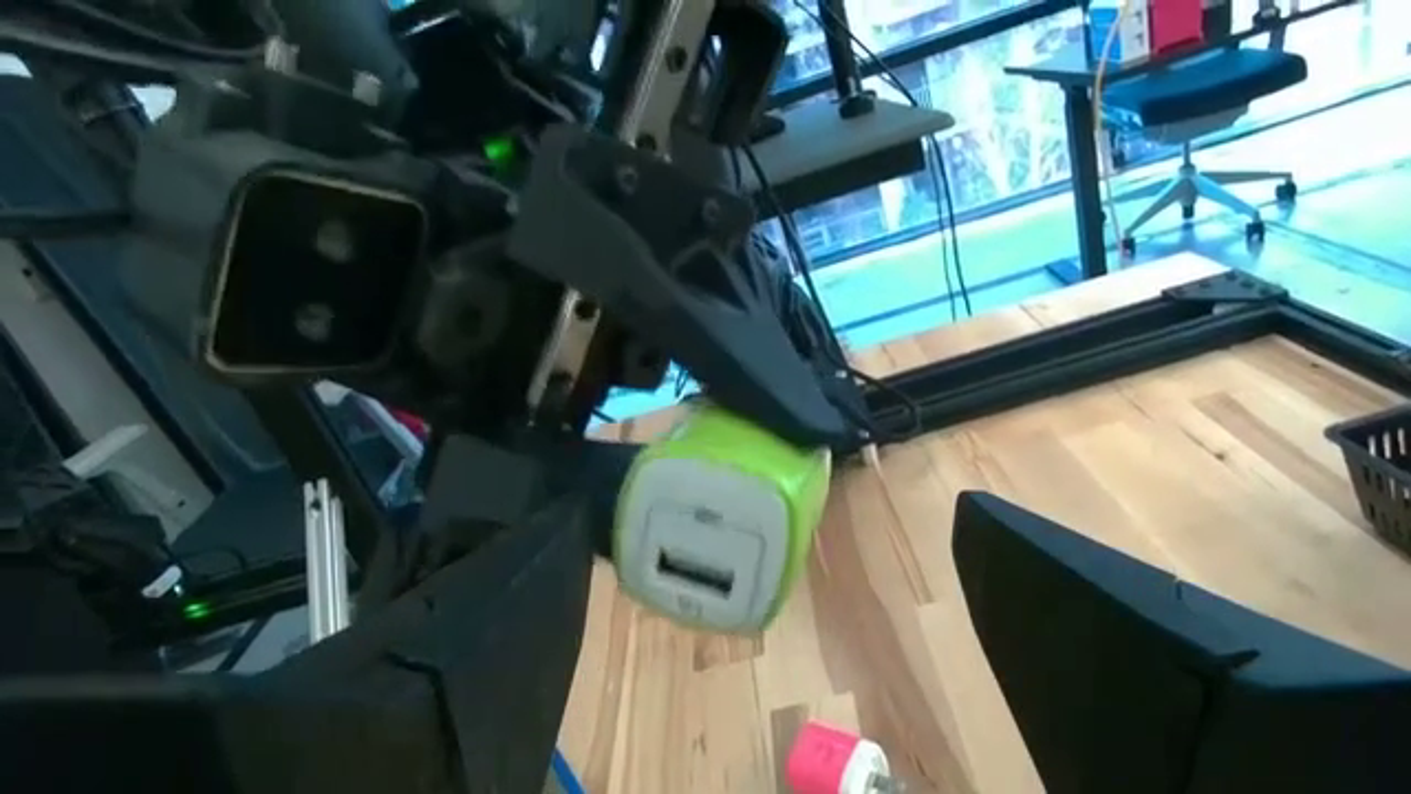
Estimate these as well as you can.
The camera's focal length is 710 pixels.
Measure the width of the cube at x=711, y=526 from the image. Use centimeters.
Looks like 3.1cm.
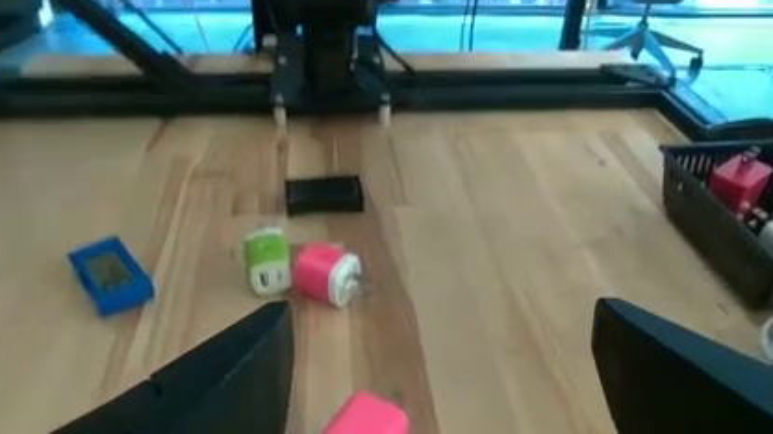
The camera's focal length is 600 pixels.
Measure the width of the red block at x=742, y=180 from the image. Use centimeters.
Looks like 4.4cm.
